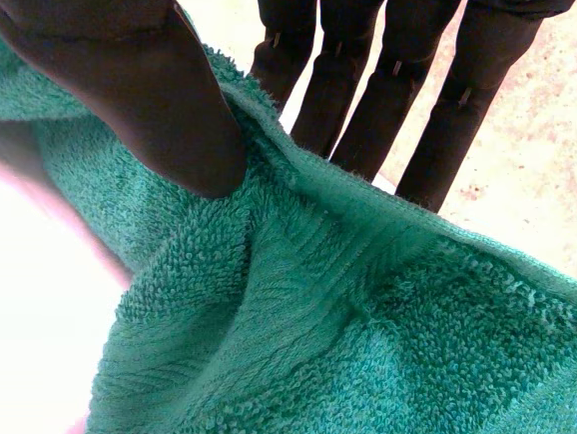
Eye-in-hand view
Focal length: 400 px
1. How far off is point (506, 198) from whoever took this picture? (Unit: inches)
22.5 in
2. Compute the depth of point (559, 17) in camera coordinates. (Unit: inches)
20.1 in
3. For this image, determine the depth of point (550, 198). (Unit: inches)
21.3 in
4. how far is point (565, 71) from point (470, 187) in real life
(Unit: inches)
7.6 in
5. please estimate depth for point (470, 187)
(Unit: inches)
23.5 in
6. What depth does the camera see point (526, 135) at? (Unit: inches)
21.5 in
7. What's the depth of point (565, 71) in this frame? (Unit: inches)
20.2 in
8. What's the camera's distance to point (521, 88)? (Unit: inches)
21.4 in
